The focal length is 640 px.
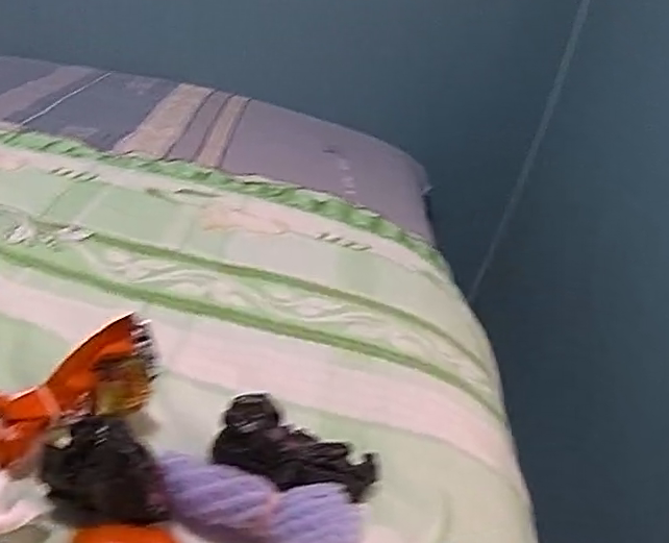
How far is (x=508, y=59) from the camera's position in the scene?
1666 millimetres

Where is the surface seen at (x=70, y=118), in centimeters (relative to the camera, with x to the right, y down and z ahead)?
(-50.6, -32.2, 117.8)

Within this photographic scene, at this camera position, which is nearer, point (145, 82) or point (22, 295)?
point (22, 295)

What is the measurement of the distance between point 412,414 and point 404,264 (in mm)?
306

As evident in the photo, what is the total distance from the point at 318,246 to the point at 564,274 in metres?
0.818

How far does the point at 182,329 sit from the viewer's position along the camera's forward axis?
0.544 meters

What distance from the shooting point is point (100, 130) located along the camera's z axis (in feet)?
3.767

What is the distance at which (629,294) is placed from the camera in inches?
42.40

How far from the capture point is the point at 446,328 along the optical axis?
676mm

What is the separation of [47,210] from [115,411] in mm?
355

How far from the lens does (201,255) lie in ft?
2.180

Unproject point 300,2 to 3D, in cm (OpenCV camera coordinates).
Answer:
(-6.1, -73.1, 163.1)

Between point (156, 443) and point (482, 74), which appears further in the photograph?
point (482, 74)

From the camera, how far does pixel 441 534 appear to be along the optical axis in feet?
1.305

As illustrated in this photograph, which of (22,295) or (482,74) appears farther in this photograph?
(482,74)

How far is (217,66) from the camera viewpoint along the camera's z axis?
170.7 cm

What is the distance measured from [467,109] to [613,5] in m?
0.521

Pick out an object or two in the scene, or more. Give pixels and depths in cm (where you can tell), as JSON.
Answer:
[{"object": "purple foam net", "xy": [268, 513]}, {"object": "orange wrapper", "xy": [59, 398], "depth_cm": 38.5}]
